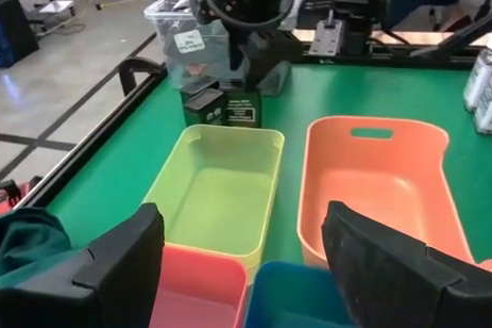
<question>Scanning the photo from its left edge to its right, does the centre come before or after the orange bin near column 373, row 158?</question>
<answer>before</answer>
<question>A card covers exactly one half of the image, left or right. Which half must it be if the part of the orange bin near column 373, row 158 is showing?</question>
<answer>left</answer>
